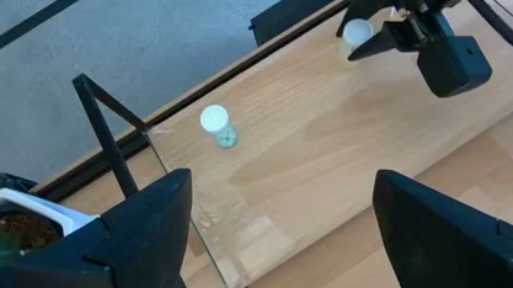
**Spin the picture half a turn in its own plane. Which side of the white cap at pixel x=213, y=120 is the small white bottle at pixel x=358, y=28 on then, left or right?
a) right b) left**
b

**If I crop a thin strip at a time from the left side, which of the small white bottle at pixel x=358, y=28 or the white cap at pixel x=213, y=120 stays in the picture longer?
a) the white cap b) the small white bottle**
b

